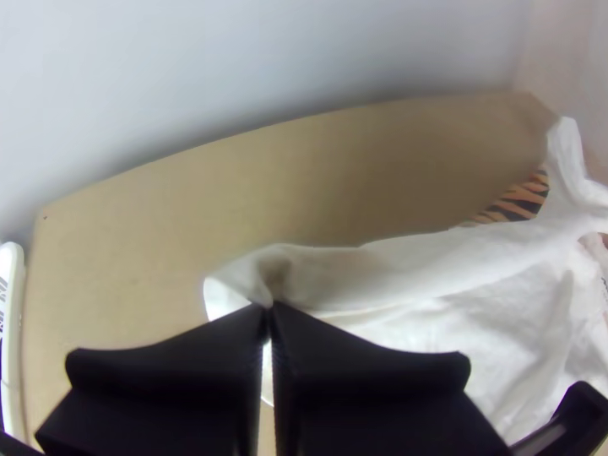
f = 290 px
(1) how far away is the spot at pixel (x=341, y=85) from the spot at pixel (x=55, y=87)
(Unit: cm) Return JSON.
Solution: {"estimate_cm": 61.7}
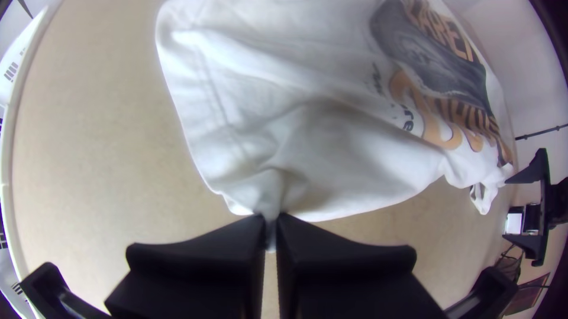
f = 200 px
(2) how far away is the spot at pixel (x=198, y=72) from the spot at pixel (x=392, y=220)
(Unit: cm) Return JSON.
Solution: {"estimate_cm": 19.5}
